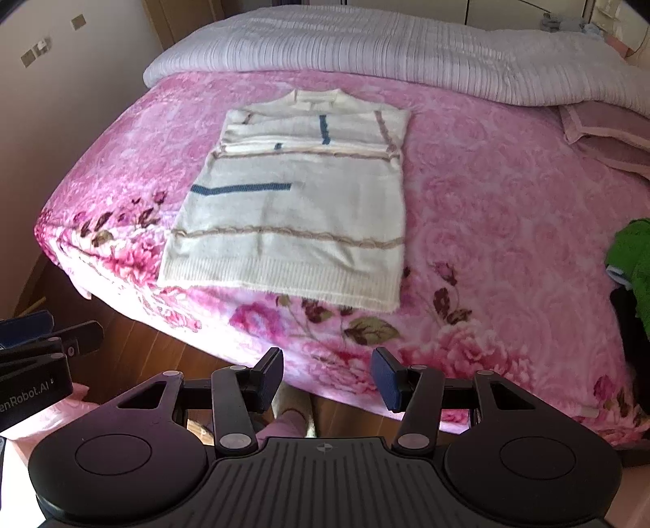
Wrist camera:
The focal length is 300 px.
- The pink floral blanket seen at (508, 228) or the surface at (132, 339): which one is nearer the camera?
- the pink floral blanket seen at (508, 228)
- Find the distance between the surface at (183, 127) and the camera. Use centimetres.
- about 75.0 centimetres
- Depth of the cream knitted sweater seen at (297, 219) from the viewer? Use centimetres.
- about 53.4 centimetres
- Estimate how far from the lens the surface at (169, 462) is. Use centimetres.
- about 4.7 centimetres
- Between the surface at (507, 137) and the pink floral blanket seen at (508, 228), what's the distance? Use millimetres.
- about 334 millimetres
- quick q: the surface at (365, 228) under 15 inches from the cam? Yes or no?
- no
